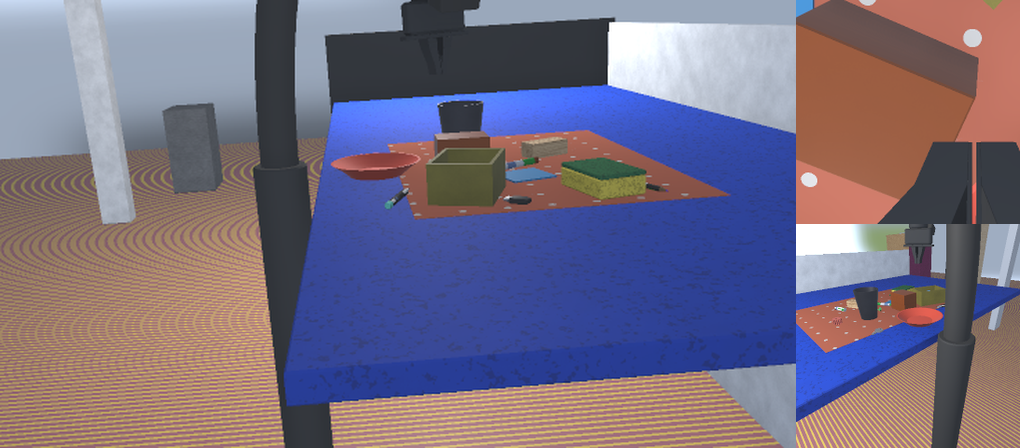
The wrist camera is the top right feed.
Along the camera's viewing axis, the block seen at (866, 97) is twenty-one centimetres out.
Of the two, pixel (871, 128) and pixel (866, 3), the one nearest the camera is pixel (871, 128).
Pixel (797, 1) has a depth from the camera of twenty-six centimetres.
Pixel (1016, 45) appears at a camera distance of twenty-five centimetres.
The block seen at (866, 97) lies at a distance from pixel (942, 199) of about thirteen centimetres.
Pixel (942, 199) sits eight centimetres from the camera.
